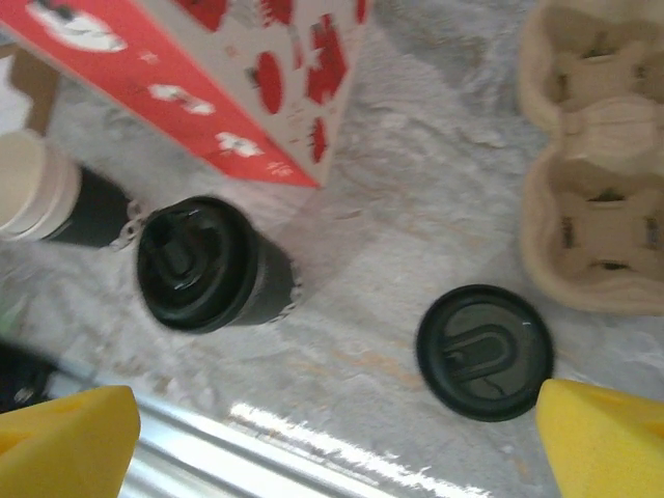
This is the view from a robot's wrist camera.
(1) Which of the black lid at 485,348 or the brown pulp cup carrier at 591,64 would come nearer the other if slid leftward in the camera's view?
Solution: the brown pulp cup carrier
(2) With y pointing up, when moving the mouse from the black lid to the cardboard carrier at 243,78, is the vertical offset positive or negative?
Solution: positive
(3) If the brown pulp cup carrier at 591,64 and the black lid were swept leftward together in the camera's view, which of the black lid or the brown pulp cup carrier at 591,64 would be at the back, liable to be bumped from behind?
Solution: the brown pulp cup carrier
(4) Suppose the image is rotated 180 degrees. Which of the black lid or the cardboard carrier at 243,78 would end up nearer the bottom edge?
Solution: the cardboard carrier
